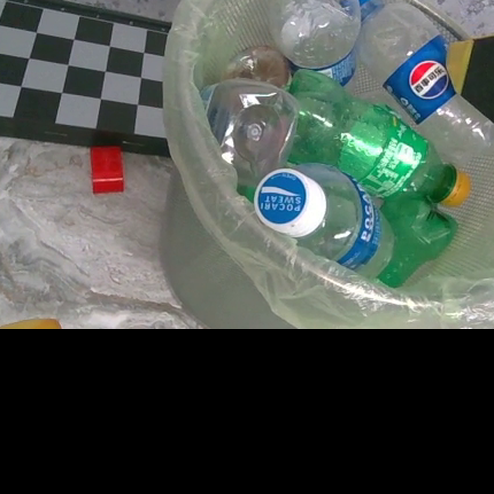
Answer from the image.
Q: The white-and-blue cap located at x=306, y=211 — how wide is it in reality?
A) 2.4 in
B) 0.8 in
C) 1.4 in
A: C)
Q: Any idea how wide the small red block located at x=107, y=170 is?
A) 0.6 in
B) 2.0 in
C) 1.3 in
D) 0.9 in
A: C)
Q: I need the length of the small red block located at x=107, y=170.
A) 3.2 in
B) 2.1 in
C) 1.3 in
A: B)
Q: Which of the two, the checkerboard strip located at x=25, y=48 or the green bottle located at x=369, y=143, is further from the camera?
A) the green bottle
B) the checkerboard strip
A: B)
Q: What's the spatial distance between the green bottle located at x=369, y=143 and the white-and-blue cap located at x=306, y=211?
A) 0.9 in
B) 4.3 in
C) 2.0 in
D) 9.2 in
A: B)
